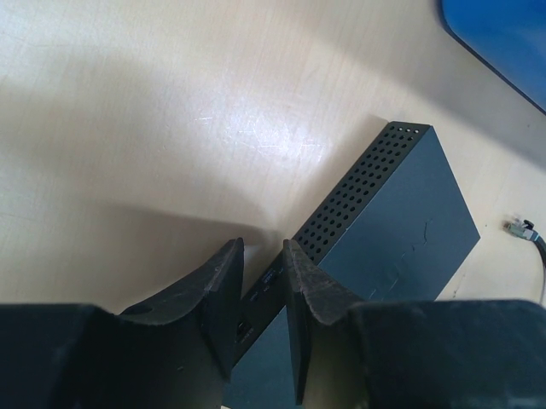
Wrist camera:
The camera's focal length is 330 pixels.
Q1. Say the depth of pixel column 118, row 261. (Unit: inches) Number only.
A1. 4.9

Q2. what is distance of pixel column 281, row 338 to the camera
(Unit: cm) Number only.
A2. 14.5

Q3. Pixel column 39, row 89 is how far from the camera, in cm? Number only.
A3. 9.9

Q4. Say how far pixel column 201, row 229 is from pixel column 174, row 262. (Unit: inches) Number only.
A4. 0.7

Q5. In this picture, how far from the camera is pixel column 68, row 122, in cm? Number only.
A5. 10.5

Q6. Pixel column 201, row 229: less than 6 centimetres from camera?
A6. no

